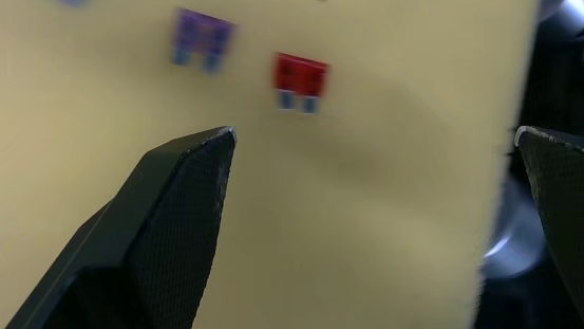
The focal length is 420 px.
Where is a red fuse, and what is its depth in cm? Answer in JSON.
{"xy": [298, 78], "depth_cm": 14.6}
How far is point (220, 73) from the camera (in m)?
0.138
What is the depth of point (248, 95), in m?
0.139
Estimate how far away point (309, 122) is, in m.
0.142
